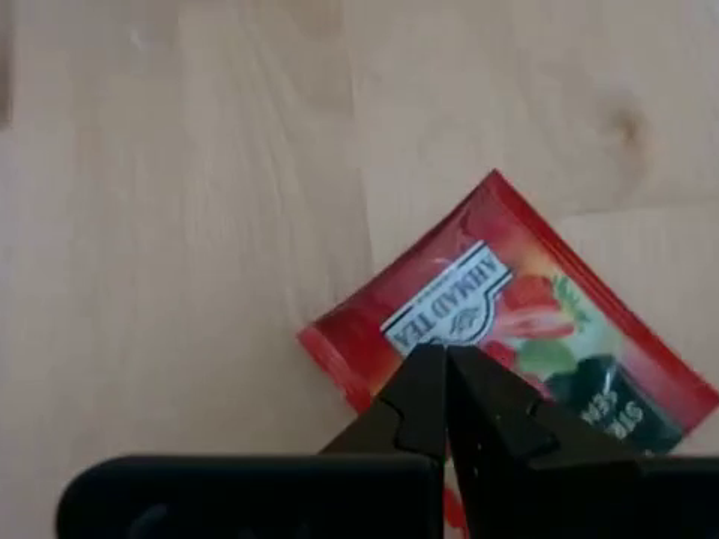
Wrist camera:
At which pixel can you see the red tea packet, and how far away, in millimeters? 516,337, 106 millimeters
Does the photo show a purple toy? No
